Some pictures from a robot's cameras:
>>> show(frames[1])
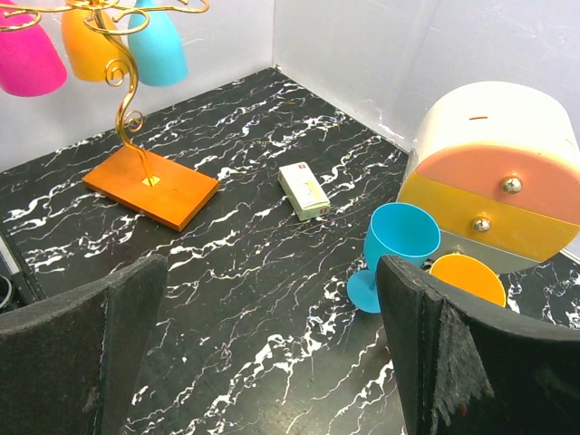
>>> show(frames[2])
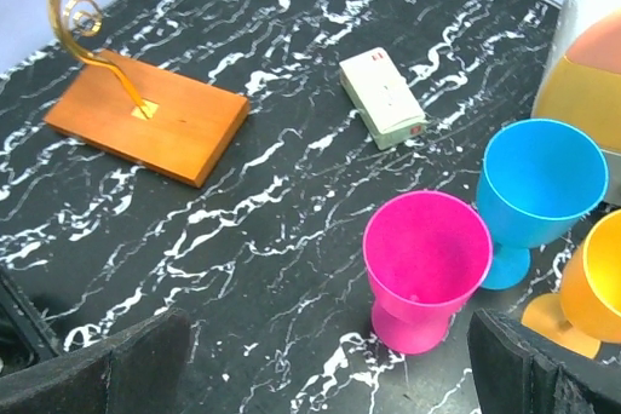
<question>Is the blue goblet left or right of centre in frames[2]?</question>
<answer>right</answer>
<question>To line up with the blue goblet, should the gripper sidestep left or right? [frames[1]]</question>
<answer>right</answer>
